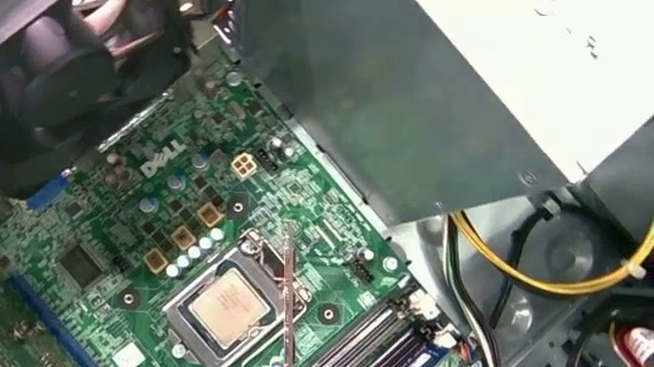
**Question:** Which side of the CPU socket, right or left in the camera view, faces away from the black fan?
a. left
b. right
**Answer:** b

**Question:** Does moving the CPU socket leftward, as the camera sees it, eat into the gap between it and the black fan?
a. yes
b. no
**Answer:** a

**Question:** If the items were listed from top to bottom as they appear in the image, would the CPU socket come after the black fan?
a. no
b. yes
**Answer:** b

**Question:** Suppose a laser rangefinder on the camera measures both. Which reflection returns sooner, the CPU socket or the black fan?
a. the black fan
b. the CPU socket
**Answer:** a

